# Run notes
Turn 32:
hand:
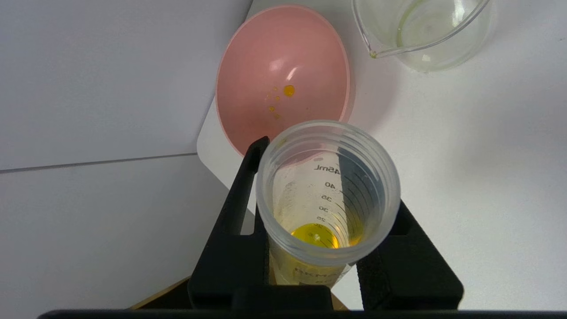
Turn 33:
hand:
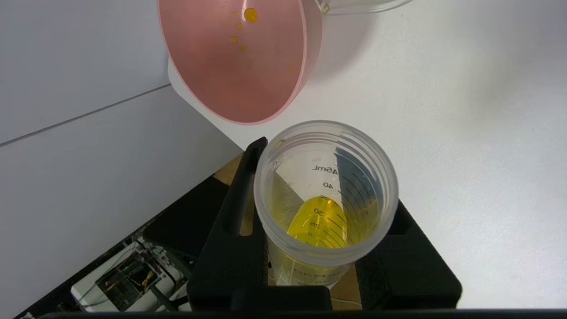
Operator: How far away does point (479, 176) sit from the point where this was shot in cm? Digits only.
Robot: 24.2
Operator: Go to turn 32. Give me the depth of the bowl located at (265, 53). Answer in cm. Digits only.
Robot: 31.3
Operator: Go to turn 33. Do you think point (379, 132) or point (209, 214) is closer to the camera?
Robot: point (379, 132)
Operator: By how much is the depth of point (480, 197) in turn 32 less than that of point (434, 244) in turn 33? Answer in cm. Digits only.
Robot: 4.5
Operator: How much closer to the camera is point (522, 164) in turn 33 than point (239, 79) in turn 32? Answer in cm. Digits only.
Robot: 9.9
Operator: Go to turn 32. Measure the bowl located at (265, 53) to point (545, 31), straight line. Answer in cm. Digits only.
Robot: 24.2
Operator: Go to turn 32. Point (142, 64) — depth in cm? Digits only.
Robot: 30.6
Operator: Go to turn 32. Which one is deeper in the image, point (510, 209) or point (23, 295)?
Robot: point (23, 295)
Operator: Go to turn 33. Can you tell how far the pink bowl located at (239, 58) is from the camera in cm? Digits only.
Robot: 29.4
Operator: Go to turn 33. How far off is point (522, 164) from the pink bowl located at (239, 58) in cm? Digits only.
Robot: 26.5
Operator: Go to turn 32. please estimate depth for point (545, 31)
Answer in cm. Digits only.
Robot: 22.3
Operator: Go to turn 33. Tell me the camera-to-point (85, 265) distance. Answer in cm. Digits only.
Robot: 57.9
